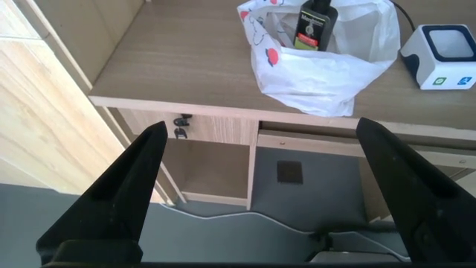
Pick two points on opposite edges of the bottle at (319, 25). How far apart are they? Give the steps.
True size ~ 6.4 cm
Edge pixels: (297, 21), (332, 28)
Apparent size = sqrt((332 - 297)**2 + (28 - 21)**2) = 36 px
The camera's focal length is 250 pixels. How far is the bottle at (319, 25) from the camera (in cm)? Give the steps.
Distance = focal length * true size / apparent size = 250 * 6.4 / 36 = 44.4 cm
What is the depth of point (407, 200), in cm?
9.0
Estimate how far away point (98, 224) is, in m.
0.074
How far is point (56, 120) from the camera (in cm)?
54.0
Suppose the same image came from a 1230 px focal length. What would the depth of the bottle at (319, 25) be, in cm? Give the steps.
Distance = focal length * true size / apparent size = 1230 * 6.4 / 36 = 218.7 cm
